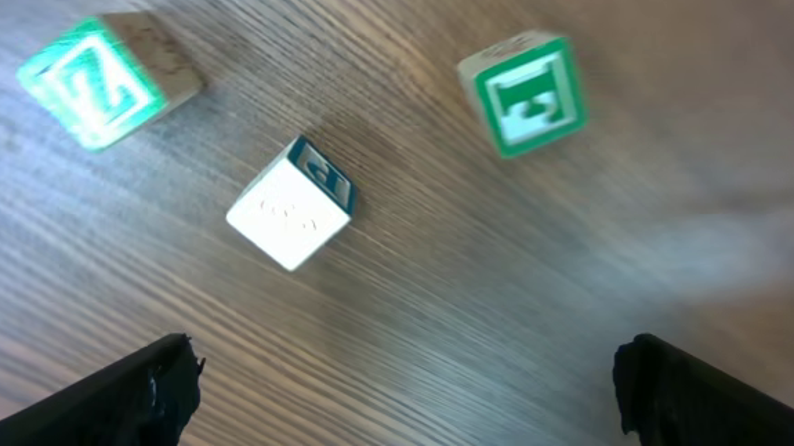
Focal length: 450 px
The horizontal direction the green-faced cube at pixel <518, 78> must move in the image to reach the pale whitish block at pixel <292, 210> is left.
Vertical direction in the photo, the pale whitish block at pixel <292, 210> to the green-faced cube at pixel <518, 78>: up.
